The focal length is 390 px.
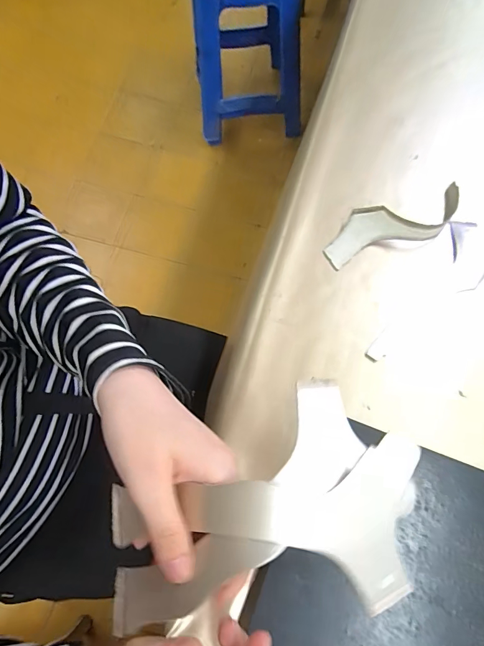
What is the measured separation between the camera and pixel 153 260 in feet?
4.07

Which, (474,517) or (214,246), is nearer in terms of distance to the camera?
(474,517)

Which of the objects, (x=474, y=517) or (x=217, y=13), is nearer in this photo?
(x=474, y=517)

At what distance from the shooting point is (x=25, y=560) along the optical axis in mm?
438

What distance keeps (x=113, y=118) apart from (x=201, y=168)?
15.05 inches

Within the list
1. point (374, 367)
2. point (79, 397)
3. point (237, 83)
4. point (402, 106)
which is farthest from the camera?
point (237, 83)

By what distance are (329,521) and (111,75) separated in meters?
1.75

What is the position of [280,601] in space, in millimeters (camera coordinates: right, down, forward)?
(31, 225, 283)

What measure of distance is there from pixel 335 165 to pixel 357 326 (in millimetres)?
194

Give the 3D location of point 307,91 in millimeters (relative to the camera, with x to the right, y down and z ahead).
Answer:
(247, -834, 1524)

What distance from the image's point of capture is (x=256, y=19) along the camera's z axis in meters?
1.22

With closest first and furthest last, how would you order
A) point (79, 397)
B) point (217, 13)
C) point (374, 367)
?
point (374, 367) → point (79, 397) → point (217, 13)

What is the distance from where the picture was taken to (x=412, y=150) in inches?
17.93

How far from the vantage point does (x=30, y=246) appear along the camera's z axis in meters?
0.32

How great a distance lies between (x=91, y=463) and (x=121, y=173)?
110.5cm

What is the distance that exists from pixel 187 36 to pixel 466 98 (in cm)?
136.5

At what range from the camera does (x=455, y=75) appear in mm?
495

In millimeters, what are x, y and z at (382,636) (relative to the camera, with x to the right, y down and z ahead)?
(110, 247, 266)

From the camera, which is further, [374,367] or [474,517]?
[374,367]

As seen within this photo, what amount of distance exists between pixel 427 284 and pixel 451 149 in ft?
0.55

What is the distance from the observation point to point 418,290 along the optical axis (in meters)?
0.40

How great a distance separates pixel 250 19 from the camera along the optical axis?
1.23 m

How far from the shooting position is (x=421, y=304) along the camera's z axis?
391mm
